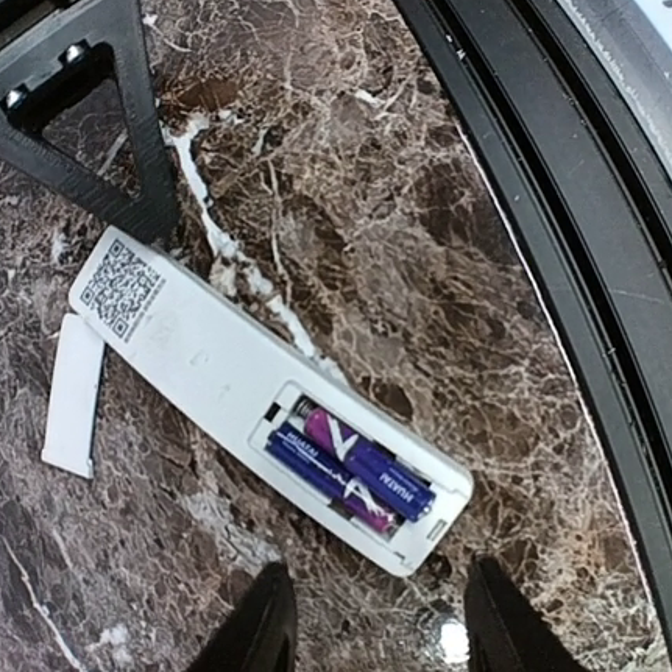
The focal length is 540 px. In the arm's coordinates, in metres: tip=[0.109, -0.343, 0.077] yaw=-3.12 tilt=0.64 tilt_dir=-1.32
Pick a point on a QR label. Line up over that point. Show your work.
QR label: at (123, 286)
Spot straight below the gripper: (409, 529)
Error right in the image ≈ -0.092 m
Error up in the image ≈ 0.073 m
Image right, in the arm's axes = (cos(yaw), sin(yaw)) = (cos(-3.12), sin(-3.12)) = (-1.000, -0.022)
Image up, in the arm's axes = (-sin(yaw), cos(yaw)) = (0.022, -1.000)
Move = error right × image right + error up × image up = -0.092 × (-1.000, -0.022) + 0.073 × (0.022, -1.000) = (0.094, -0.071) m
Target = tip + move = (0.109, -0.343) + (0.094, -0.071) = (0.203, -0.414) m
Distance to move = √(0.094² + (-0.071)²) = 0.118 m
Lined up before moving (within 0.02 m)? 0.118 ≥ 0.02, so no
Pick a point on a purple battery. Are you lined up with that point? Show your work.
Purple battery: at (290, 446)
Spot straight below the gripper: (409, 529)
Error right in the image ≈ -0.033 m
Error up in the image ≈ 0.024 m
Image right, in the arm's axes = (cos(yaw), sin(yaw)) = (cos(-3.12), sin(-3.12)) = (-1.000, -0.022)
Image up, in the arm's axes = (-sin(yaw), cos(yaw)) = (0.022, -1.000)
Move = error right × image right + error up × image up = -0.033 × (-1.000, -0.022) + 0.024 × (0.022, -1.000) = (0.034, -0.023) m
Target = tip + move = (0.109, -0.343) + (0.034, -0.023) = (0.143, -0.366) m
Distance to move = √(0.034² + (-0.023)²) = 0.041 m
Lined up (within 0.02 m)? 0.041 ≥ 0.02, so no
